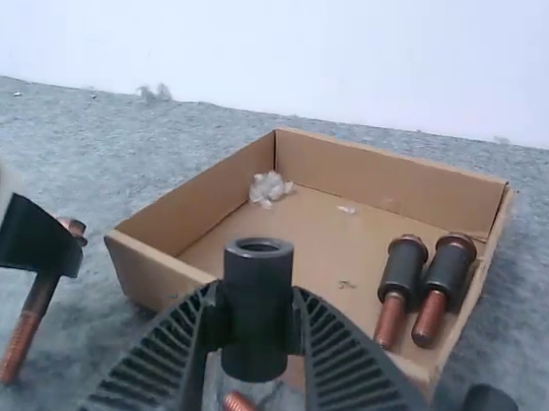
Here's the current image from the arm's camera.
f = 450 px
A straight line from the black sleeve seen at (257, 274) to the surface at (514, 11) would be 13.8 inches long.
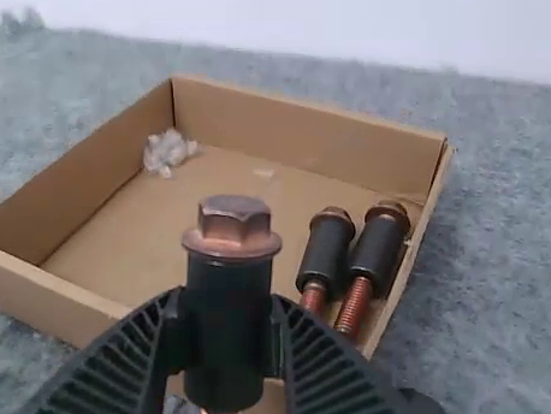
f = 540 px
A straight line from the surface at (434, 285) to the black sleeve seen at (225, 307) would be 6.5 inches long.
